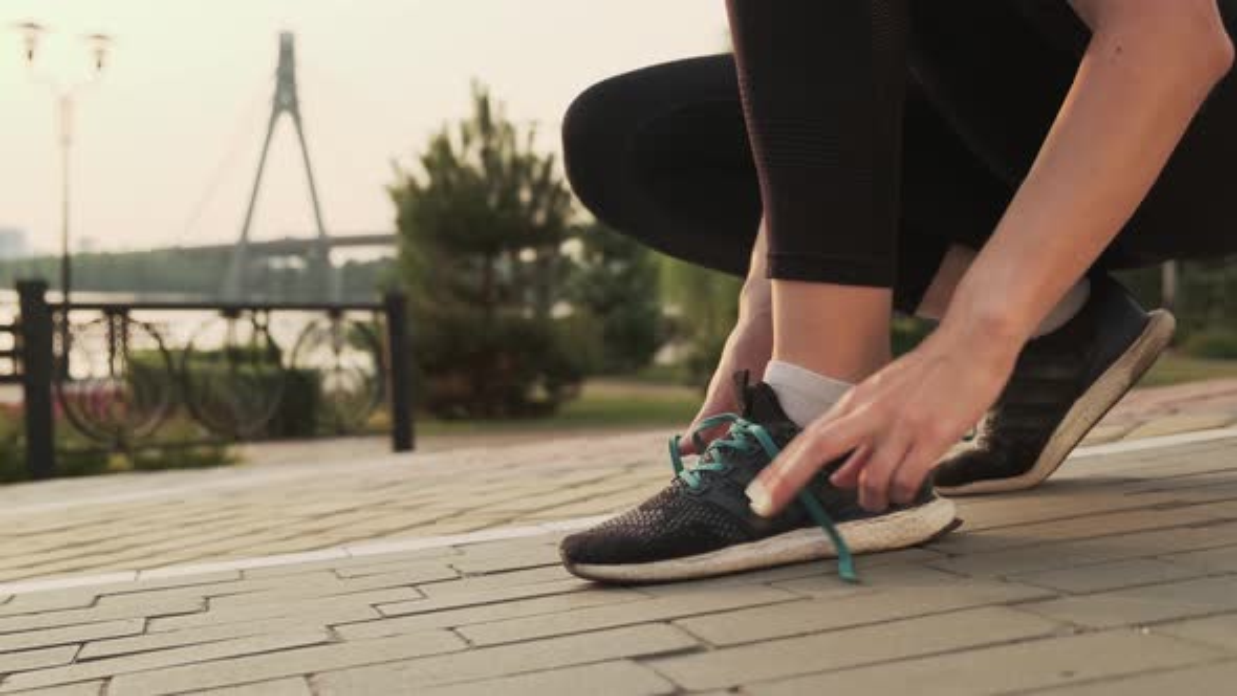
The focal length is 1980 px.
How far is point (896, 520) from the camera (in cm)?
138.1
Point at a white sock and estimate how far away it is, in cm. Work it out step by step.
Position in the image: (804, 390)
Edges: (766, 376), (837, 401)
Size in pixels = sqrt((837 - 766)^2 + (401 - 376)^2) = 75 px
Real size ≈ 5.2 cm
Distance = focal length * real size / size in pixels = 1980 * 5.2 / 75 = 137.3 cm
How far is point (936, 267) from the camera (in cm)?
170.8
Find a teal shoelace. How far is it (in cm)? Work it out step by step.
Position in the image: (749, 443)
Edges: (697, 428), (858, 577)
Size in pixels = sqrt((858 - 697)^2 + (577 - 428)^2) = 219 px
Real size ≈ 15.2 cm
Distance = focal length * real size / size in pixels = 1980 * 15.2 / 219 = 137.4 cm
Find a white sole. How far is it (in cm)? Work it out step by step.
Position in the image: (787, 546)
Edges: (569, 571), (955, 516)
Size in pixels = sqrt((955 - 569)^2 + (571 - 516)^2) = 390 px
Real size ≈ 26.9 cm
Distance = focal length * real size / size in pixels = 1980 * 26.9 / 390 = 136.6 cm
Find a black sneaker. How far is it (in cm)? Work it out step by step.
Position in the image: (728, 520)
Edges: (565, 541), (950, 504)
Size in pixels = sqrt((950 - 565)^2 + (541 - 504)^2) = 387 px
Real size ≈ 26.7 cm
Distance = focal length * real size / size in pixels = 1980 * 26.7 / 387 = 136.6 cm
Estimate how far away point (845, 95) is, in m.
1.333
